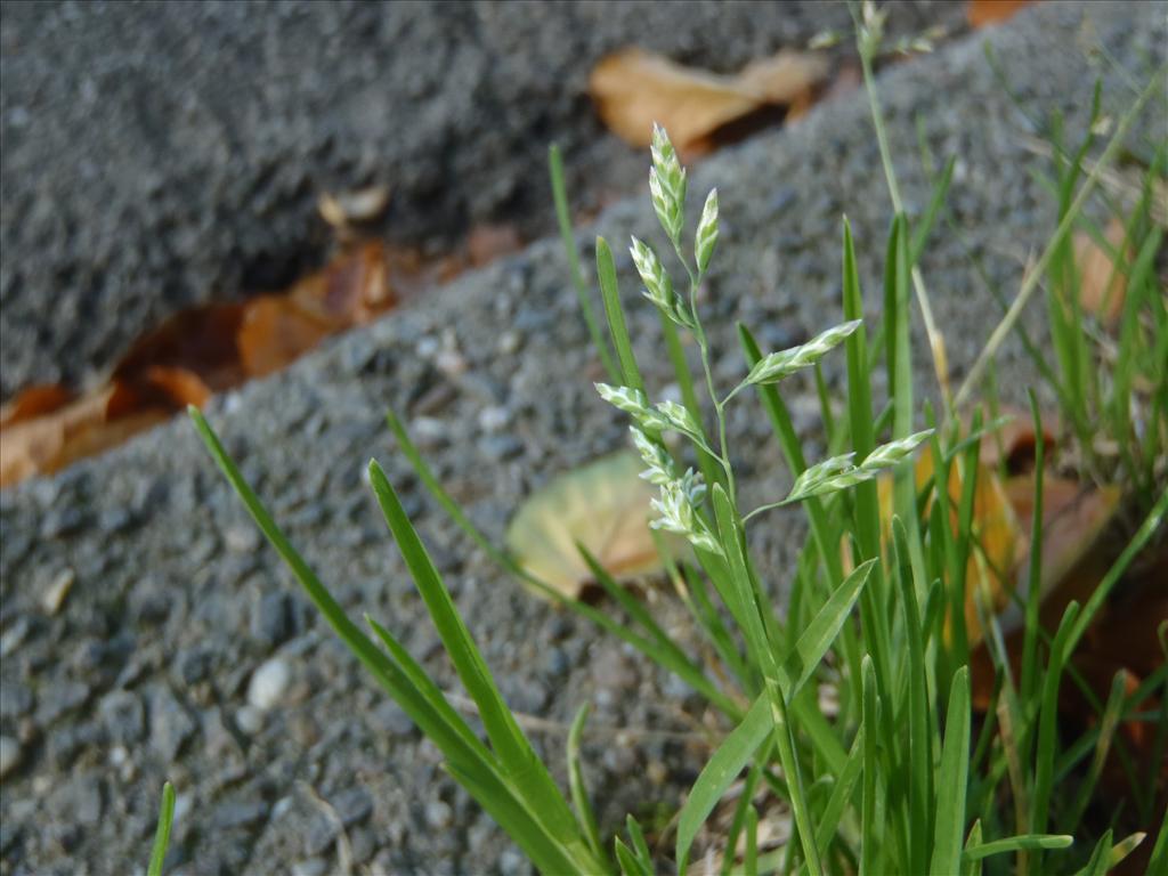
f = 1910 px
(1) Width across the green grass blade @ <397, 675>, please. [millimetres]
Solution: Looks like 3 mm.
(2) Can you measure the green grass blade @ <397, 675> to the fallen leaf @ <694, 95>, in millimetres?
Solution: roughly 197 mm
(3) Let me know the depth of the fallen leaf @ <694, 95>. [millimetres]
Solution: Depth: 351 mm.
